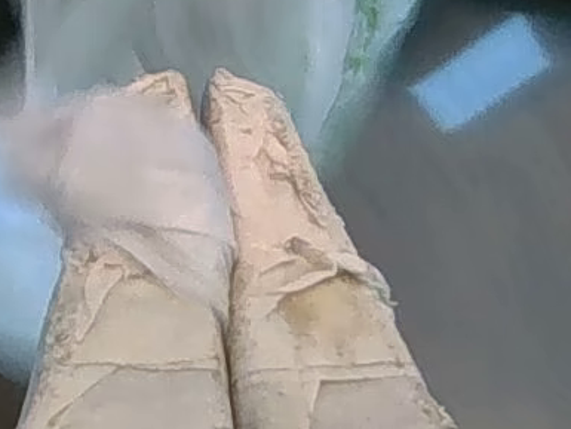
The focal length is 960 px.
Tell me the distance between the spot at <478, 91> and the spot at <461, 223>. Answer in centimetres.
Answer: 11.4 cm
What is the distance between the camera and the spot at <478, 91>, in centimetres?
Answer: Somewhere near 86.0 cm.
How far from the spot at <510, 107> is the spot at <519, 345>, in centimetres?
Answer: Close to 19.9 cm.
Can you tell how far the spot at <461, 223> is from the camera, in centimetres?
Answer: Approximately 85.2 cm.
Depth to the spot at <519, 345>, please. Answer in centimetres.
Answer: Maybe 85.0 cm.
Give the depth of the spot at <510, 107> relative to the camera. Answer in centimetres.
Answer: Roughly 86.0 cm.
